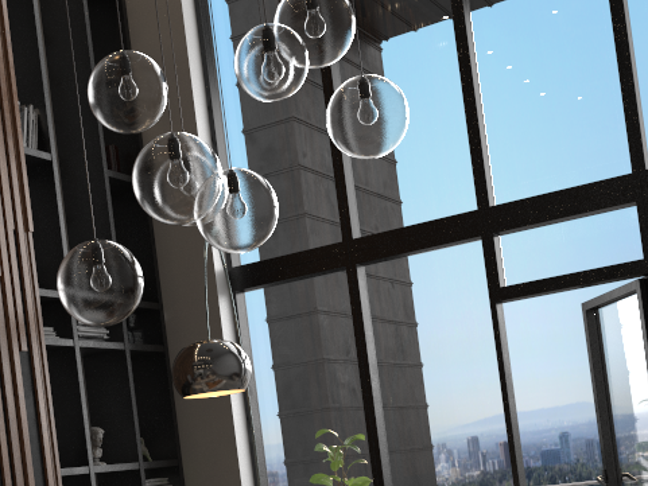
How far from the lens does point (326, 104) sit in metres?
7.52

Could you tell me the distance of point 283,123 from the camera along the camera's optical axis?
7761 mm

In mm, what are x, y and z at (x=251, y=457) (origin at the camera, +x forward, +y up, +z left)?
(7465, -1361, 457)

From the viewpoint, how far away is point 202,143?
3.12 m

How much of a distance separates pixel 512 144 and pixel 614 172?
24.0 inches

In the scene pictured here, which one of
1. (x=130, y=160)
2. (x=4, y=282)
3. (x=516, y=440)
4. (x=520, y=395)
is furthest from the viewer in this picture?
(x=520, y=395)

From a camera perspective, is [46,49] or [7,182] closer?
[7,182]

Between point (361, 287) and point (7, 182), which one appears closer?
point (7, 182)

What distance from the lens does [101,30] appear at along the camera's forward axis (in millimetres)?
8092

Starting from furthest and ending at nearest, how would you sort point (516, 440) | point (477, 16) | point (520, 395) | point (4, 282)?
point (520, 395) → point (477, 16) → point (516, 440) → point (4, 282)

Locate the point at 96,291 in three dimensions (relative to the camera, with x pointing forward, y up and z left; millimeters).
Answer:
(3128, -125, 604)

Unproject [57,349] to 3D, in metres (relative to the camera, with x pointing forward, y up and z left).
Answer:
(6.77, -0.61, 1.55)

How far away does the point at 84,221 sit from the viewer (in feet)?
24.4

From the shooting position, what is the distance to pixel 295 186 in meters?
7.67

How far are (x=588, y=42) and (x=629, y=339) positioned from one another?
5.44ft

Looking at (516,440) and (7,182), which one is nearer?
(7,182)

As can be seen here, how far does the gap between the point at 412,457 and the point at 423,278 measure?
108cm

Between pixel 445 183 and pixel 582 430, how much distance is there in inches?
705

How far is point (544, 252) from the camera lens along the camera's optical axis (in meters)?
6.92

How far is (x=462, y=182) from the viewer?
7186 millimetres

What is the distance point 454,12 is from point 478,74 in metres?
0.37

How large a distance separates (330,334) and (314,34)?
432 cm

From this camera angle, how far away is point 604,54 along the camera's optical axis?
693 cm
